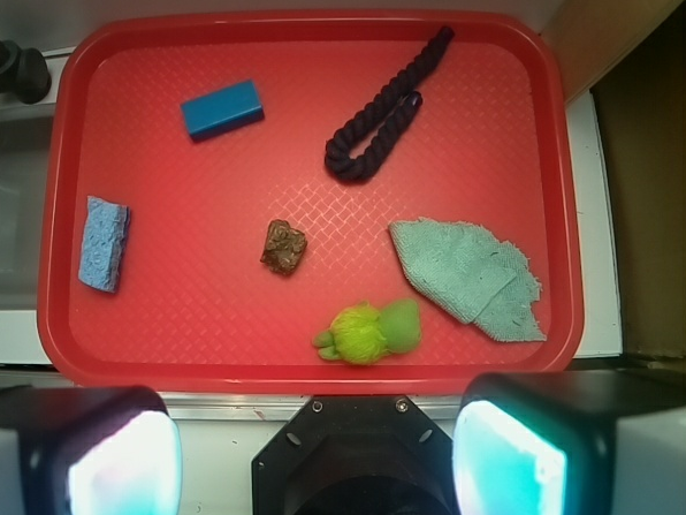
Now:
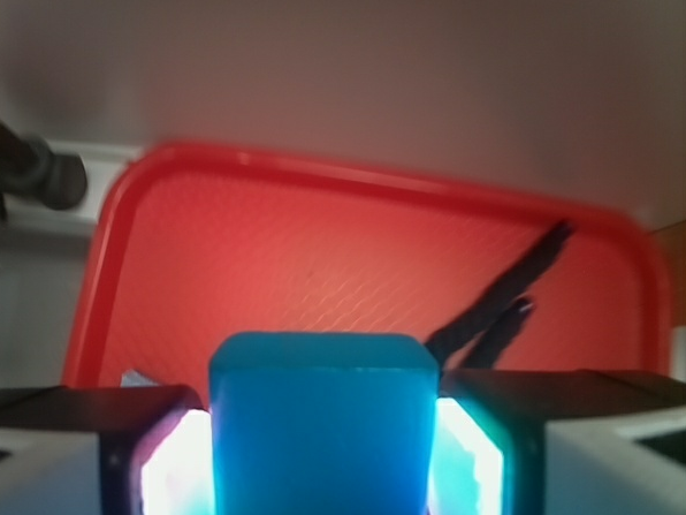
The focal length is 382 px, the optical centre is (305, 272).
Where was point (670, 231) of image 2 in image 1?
[552, 22]
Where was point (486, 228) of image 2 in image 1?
[377, 48]
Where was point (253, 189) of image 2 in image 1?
[178, 51]
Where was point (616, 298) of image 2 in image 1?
[508, 91]
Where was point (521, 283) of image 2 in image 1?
[410, 85]
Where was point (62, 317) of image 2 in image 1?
[43, 178]
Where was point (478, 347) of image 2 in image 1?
[377, 136]
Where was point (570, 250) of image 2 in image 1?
[457, 56]
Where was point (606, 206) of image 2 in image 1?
[483, 12]
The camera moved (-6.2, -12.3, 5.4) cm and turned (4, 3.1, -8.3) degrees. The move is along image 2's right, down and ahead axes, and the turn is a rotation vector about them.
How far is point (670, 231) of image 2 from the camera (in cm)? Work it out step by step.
Same point in image 1: (552, 22)
Lens distortion: too large to triangulate
Depth ~ 25.7 cm
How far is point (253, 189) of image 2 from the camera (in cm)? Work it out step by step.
Same point in image 1: (178, 51)
Lens distortion: too large to triangulate
Depth ~ 26.6 cm
